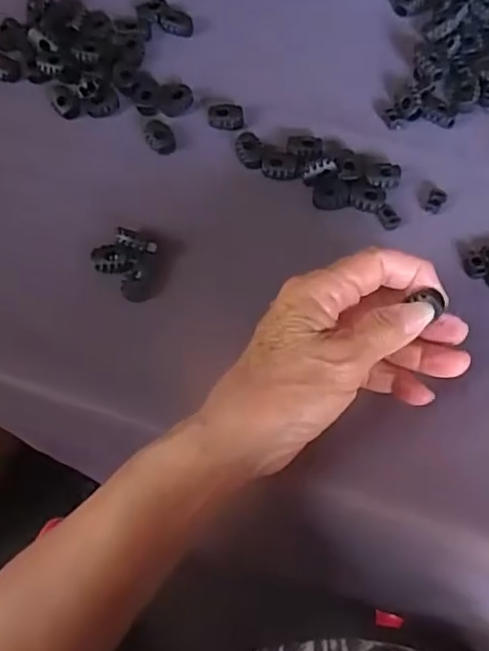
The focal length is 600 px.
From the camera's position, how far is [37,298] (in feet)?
1.310

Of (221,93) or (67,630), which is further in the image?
(221,93)

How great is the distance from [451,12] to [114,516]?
0.375 meters

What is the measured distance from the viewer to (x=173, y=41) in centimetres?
43.0

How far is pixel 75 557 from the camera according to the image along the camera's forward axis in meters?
0.253

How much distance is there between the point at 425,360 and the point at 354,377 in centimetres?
5.6

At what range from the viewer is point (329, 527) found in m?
0.312

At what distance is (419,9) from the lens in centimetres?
42.1

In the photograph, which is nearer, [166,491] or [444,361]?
[166,491]

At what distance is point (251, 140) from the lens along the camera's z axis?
38.6 centimetres

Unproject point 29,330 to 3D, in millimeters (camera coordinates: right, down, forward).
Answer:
(-141, 4, 402)

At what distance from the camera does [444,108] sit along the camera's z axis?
0.386 metres

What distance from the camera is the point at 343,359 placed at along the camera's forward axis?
0.264 meters

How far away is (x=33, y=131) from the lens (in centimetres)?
41.8

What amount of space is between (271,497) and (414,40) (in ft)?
1.046

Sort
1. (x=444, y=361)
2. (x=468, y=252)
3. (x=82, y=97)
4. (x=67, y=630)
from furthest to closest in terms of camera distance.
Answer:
1. (x=82, y=97)
2. (x=468, y=252)
3. (x=444, y=361)
4. (x=67, y=630)

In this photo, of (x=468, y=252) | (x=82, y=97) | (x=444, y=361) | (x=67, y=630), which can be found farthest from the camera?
(x=82, y=97)

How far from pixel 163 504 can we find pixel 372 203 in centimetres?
21.4

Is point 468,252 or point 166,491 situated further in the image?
point 468,252

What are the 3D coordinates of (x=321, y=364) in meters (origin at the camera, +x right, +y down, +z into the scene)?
(0.033, 0.017, 0.260)

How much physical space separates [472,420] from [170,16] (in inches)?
13.17

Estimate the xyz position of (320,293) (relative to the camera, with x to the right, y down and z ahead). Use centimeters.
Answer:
(3.5, -1.5, 27.6)

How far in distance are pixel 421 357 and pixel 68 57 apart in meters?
0.302
